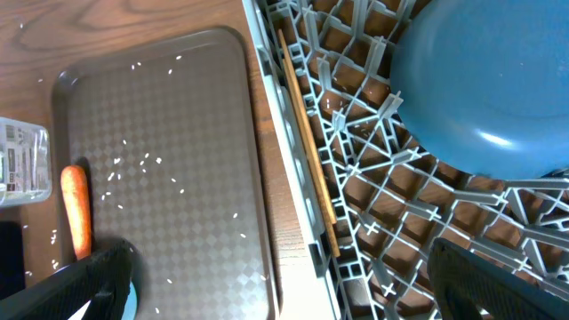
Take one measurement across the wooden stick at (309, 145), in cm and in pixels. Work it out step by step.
Real size ~ 27.5 cm
Opposite edges: (278, 30), (339, 253)
Apparent size = sqrt((339 - 278)**2 + (253 - 30)**2) = 231 px
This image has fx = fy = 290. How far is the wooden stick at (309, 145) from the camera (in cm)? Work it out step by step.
Depth = focal length * real size / apparent size = 290 * 27.5 / 231 = 34.5 cm
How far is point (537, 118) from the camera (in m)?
0.22
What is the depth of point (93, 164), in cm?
41.2
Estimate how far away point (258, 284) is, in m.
0.35
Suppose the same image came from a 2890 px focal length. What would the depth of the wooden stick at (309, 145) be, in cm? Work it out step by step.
Depth = focal length * real size / apparent size = 2890 * 27.5 / 231 = 344.0 cm
